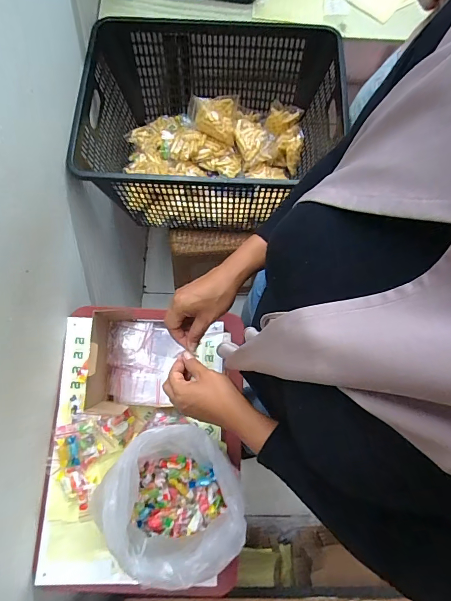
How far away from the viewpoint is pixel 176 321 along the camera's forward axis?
1.617ft

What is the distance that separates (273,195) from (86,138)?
41.4 cm

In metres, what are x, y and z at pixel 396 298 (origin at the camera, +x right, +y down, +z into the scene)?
(0.109, -0.001, 0.233)

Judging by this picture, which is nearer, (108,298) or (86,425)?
(86,425)

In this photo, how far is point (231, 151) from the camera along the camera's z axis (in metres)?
0.978

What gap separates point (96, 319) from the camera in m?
0.565

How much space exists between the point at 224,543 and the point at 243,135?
888 millimetres

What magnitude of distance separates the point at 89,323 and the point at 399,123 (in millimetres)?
674

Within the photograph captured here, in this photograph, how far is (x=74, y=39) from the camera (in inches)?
30.05

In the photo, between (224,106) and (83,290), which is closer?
(83,290)

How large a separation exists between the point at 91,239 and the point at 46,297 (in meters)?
0.550

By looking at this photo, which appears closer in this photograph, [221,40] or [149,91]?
[221,40]

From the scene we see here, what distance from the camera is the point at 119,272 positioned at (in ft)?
4.297

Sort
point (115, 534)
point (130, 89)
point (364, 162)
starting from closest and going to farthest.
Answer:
point (364, 162) < point (115, 534) < point (130, 89)

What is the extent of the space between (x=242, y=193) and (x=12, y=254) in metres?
0.441

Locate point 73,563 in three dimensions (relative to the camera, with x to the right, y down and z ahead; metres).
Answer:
(-0.272, 0.472, 0.656)

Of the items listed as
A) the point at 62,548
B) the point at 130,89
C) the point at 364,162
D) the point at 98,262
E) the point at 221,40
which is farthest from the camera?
the point at 98,262

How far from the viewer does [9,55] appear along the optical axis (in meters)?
0.635

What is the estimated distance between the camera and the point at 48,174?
28.17 inches

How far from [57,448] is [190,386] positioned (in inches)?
15.45

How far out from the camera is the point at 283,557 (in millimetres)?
1071

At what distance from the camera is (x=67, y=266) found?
72.1 cm

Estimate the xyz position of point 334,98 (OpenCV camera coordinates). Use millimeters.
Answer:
(237, -442, 799)
